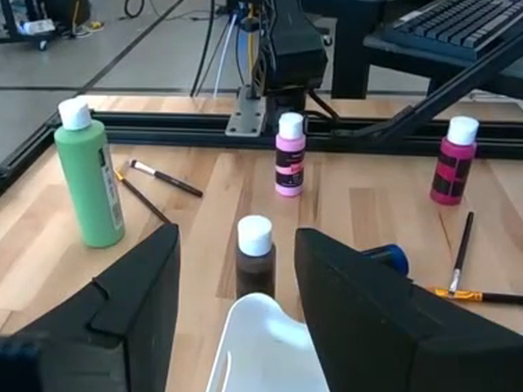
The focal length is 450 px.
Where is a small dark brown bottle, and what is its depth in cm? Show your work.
Location: (255, 251)
Edges: (236, 256), (275, 256)
Span in pixels = 275 - 236 = 39 px
Real span: about 3.1 cm
Depth = focal length * real span / span in pixels = 450 * 3.1 / 39 = 35.8 cm
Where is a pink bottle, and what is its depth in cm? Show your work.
Location: (459, 141)
Edges: (444, 204), (465, 117)
Span in pixels = sqrt((465 - 444)^2 + (204 - 117)^2) = 89 px
Real span: about 10.1 cm
Depth = focal length * real span / span in pixels = 450 * 10.1 / 89 = 51.1 cm
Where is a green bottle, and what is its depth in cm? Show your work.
Location: (79, 139)
Edges: (66, 178), (111, 167)
Span in pixels = sqrt((111 - 66)^2 + (178 - 167)^2) = 46 px
Real span: about 4.7 cm
Depth = focal length * real span / span in pixels = 450 * 4.7 / 46 = 46.0 cm
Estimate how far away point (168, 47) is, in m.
3.671
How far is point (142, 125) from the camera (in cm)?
71.9
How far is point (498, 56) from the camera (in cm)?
51.6
